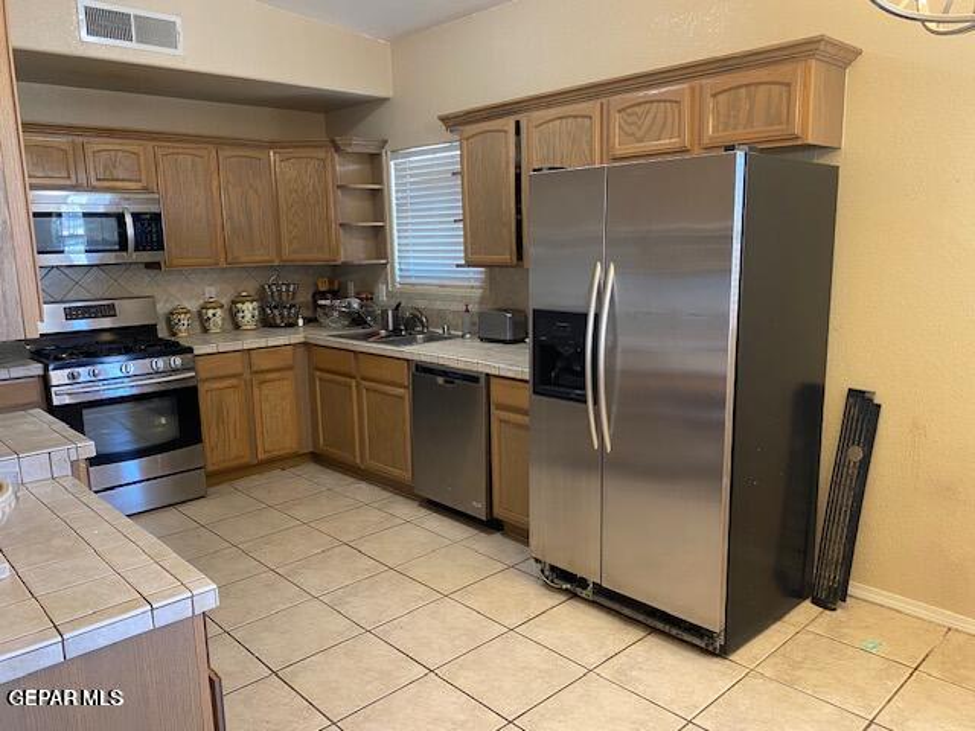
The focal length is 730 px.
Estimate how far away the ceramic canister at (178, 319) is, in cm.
473.8
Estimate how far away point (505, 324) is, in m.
4.12
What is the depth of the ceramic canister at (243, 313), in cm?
498.8
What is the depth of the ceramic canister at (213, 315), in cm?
490.2
